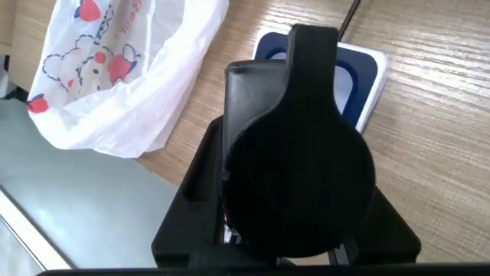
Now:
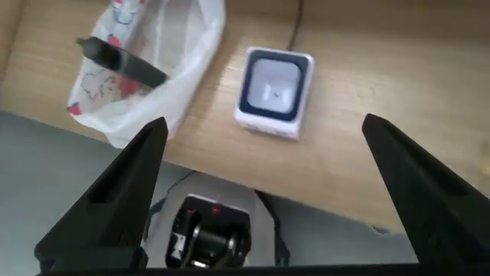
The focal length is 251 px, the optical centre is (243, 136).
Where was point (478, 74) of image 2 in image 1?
out of view
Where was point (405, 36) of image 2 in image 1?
out of view
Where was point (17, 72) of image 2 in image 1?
[20, 41]
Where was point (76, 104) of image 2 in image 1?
[40, 97]
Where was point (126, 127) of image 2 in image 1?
[79, 143]
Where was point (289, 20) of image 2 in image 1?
out of view
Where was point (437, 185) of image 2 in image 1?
on the gripper
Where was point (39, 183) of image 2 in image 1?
hidden
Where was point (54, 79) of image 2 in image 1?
hidden
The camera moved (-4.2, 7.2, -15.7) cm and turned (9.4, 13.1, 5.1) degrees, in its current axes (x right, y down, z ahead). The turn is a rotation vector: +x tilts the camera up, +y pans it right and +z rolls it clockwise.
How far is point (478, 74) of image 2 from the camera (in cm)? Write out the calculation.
In image 1: out of view, so can't triangulate
Depth by eye ≈ 33.4 cm
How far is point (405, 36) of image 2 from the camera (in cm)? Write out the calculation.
In image 1: out of view, so can't triangulate
Depth by eye ≈ 36.2 cm
